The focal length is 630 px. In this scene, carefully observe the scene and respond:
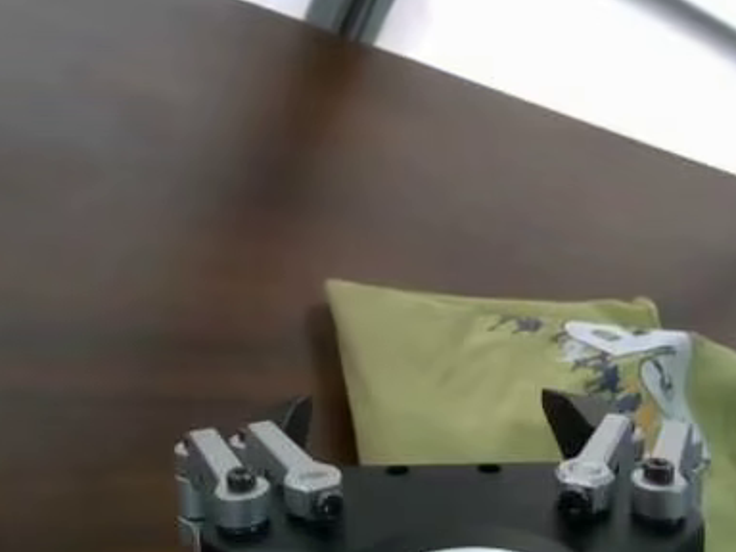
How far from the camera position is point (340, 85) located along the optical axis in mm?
531

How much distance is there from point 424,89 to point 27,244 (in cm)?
40.3

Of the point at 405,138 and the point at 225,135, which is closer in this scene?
the point at 225,135

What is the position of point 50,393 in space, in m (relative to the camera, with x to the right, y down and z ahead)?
(-0.124, 0.046, 0.256)

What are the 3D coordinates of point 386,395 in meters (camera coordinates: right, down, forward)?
(0.010, 0.059, 0.314)

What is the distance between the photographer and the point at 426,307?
368 mm

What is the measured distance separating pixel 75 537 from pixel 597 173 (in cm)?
57.4

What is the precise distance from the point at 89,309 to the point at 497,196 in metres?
0.337

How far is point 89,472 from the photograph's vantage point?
243 millimetres

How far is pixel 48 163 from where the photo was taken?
33.6 centimetres

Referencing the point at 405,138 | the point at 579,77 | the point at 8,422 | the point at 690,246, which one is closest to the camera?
the point at 8,422

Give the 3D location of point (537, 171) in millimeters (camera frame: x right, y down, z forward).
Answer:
(161, -98, 584)

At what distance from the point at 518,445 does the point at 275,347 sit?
133 millimetres

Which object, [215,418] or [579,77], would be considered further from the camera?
[579,77]

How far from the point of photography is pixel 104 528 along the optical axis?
0.233m

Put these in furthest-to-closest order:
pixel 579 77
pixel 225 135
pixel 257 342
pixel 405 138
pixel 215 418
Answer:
1. pixel 579 77
2. pixel 405 138
3. pixel 225 135
4. pixel 257 342
5. pixel 215 418

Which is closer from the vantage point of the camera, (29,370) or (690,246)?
(29,370)

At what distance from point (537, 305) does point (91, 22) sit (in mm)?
361

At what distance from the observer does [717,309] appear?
1.837 feet

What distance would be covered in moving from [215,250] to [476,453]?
0.565ft

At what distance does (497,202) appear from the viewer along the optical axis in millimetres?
512

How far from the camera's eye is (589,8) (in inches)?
33.39

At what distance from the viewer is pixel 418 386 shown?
32.8cm
